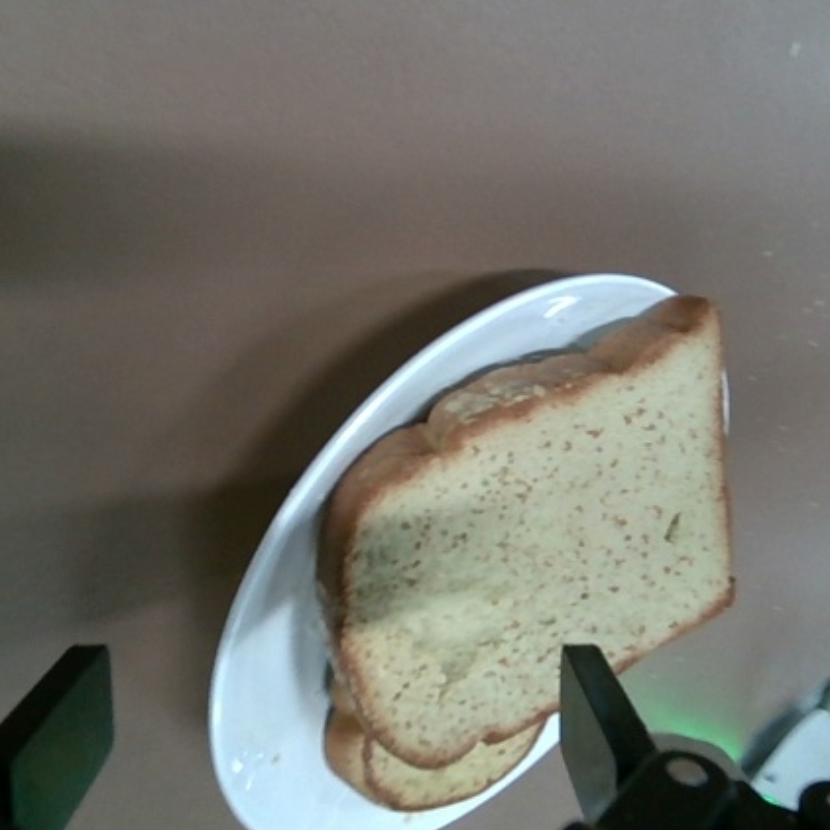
How far the fingers are from the white plate @ (268, 697)? The white plate @ (268, 697) sits 75 mm from the gripper's fingertips.
